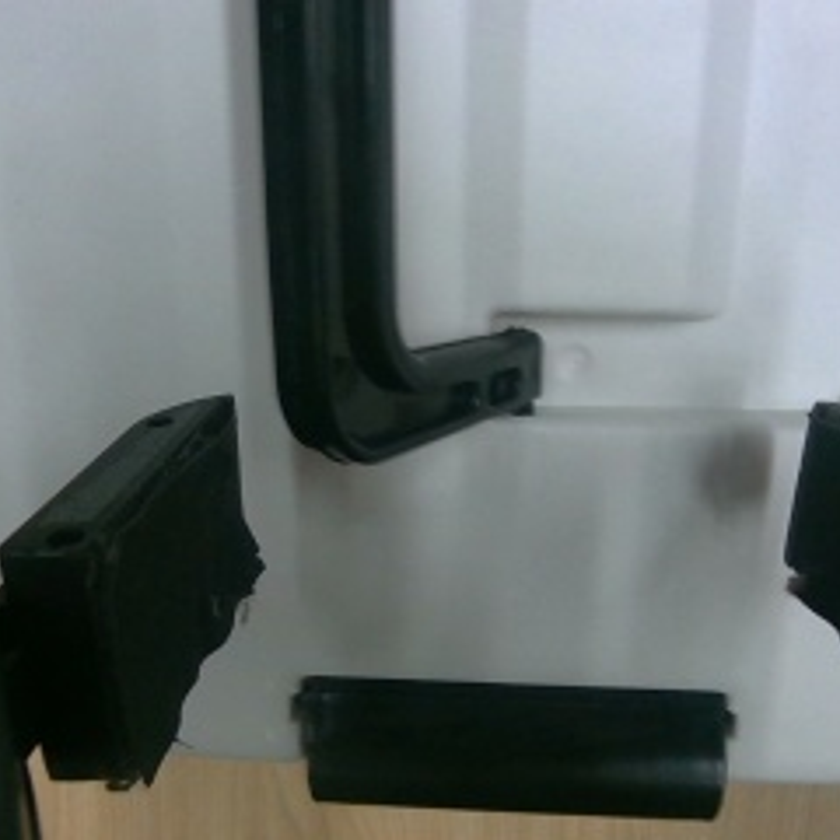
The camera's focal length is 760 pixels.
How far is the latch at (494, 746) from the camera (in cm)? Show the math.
Physical size ≈ 6.9 cm
Opposite edges: (301, 739), (727, 756)
Apparent size = √((727 - 301)² + (756 - 739)²) = 426 px
Depth = focal length · physical size / apparent size = 760 · 6.9 / 426 = 12.3 cm
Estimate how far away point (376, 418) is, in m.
0.091
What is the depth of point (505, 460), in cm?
11.8
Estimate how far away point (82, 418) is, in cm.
10.3
